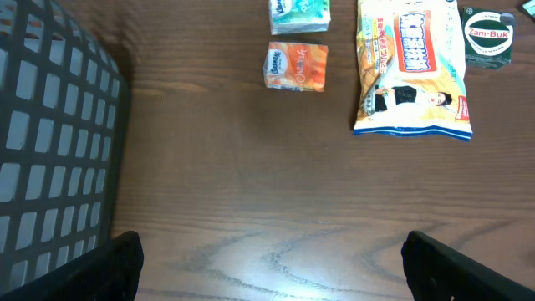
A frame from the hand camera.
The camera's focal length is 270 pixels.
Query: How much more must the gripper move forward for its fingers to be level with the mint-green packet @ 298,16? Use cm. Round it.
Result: 30
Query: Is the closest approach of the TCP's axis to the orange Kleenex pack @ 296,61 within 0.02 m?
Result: No
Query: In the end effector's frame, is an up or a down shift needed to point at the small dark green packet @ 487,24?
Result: up
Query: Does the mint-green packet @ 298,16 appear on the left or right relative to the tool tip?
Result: right
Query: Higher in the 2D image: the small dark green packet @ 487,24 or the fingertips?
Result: The small dark green packet @ 487,24
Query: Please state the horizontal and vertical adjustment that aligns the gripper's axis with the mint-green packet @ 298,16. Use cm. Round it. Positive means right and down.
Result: 3, -7
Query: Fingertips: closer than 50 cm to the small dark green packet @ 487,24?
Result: Yes
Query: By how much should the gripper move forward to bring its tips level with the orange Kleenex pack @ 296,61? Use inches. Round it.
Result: 11
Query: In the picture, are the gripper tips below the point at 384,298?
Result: No
